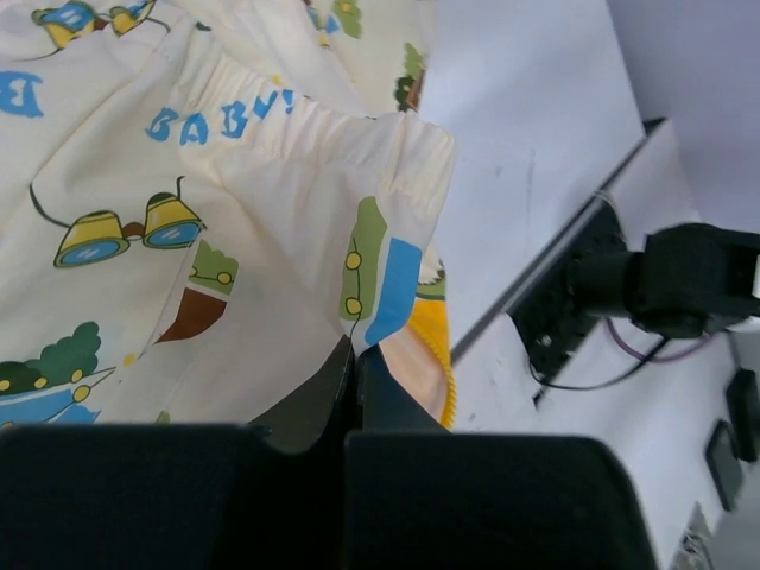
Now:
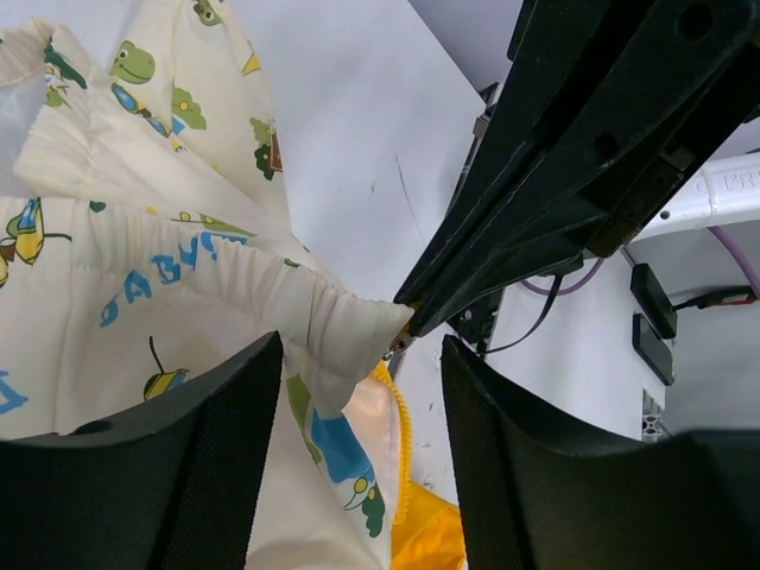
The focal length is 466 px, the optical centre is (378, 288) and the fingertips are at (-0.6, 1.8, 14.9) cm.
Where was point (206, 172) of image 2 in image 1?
[342, 79]
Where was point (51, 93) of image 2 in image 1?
out of view
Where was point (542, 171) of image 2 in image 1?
out of view
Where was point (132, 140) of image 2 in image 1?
[283, 13]
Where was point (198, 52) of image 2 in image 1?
out of view
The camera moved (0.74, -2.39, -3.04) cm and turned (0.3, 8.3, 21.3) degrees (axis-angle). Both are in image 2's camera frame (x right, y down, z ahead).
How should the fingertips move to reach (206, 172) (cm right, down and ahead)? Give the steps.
Same point in image 1: (342, 79)
Lens distortion: small
Corrected for the turn = (342, 79) rotated by (-0.3, -8.3, -21.3) degrees = (198, 116)
Parallax in y = 116 - 172 = -56 px
Pixels from centre = 116 - 288 = -172 px
Depth = (focal length × move down - pixels from centre × move ahead) / parallax = (466 × (-2.39) - (-172) × (-3.04)) / (-56) = (-1113.74 - 522.88) / (-56) = -1636.62 / (-56) = 29.2 cm
Right of the camera = (x - centre x) × depth / focal length = (206 - 378) × 29.2 / 466 = -10.8 cm
Down from the camera = (y - centre y) × depth / focal length = (172 - 288) × 29.2 / 466 = -7.3 cm
From the fingertips = (right, down, depth) - fingertips = (-10.8, -7.3, 29.2) - (-0.6, 1.8, 14.9) = (-10.2, -9.1, 14.3) cm
Would closing now pinch that exact spot? no
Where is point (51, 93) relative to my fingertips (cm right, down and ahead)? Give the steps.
Same point in image 1: out of view, so can't triangulate
Depth by eye ≈ 21.5 cm
Right of the camera ≈ -15.3 cm
Down from the camera ≈ -9.1 cm
From the fingertips = (right, down, depth) - fingertips = (-15.3, -9.1, 21.5) - (-0.6, 1.8, 14.9) = (-14.7, -10.9, 6.6) cm
Would closing now pinch that exact spot? no
